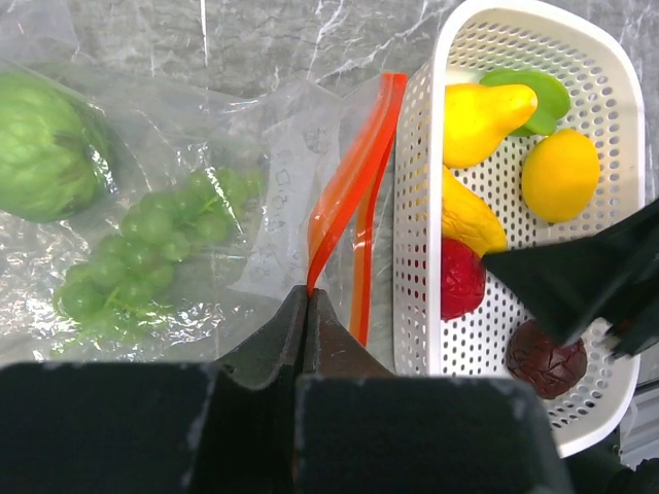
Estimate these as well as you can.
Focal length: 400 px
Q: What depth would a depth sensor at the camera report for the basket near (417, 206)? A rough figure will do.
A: 29 centimetres.
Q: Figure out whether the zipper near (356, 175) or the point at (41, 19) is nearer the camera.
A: The zipper near (356, 175).
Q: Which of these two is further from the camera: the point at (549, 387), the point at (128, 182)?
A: The point at (549, 387).
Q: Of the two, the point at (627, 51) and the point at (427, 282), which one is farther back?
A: The point at (627, 51).
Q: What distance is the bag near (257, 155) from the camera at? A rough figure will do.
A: 31 centimetres.
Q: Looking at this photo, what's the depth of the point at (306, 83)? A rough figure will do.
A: 32 centimetres.
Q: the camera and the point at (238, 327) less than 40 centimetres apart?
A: Yes.
